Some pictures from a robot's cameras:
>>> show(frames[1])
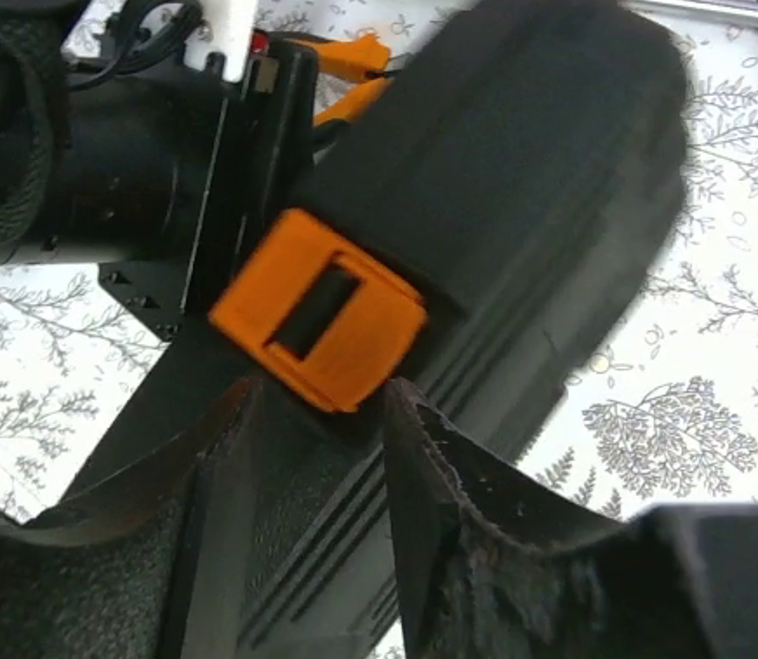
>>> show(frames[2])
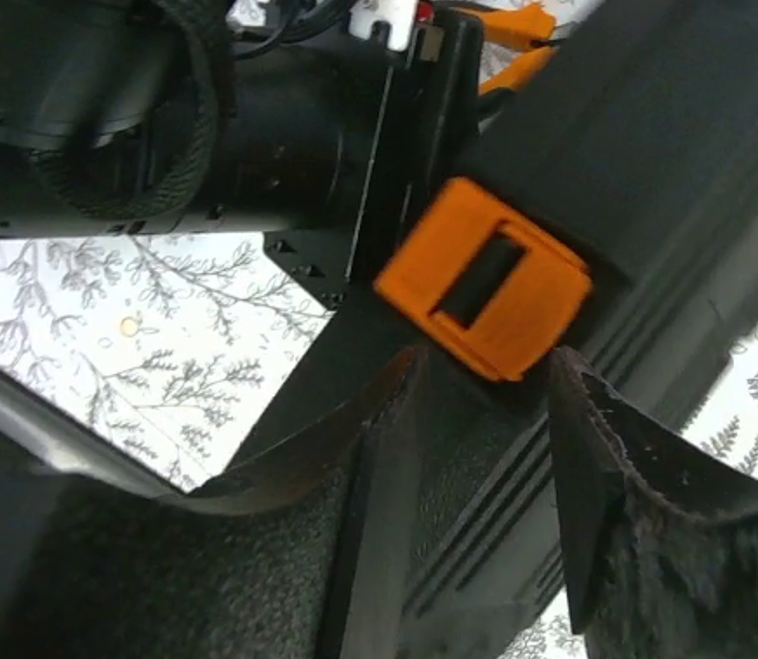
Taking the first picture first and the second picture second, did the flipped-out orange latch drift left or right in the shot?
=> Right.
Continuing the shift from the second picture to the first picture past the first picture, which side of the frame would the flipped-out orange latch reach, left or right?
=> Left.
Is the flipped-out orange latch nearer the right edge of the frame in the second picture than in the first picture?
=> Yes.
